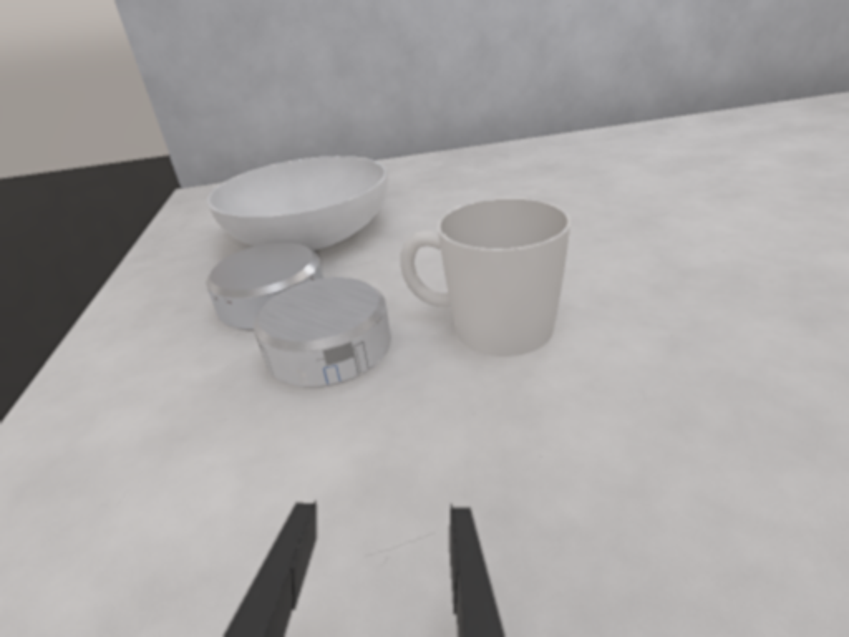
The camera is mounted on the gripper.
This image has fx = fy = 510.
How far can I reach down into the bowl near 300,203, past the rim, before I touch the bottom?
5 cm
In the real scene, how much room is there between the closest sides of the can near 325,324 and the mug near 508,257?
2 cm
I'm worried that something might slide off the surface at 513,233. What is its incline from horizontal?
86 deg
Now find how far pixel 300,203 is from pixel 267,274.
21 cm
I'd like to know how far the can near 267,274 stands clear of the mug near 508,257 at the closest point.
7 cm
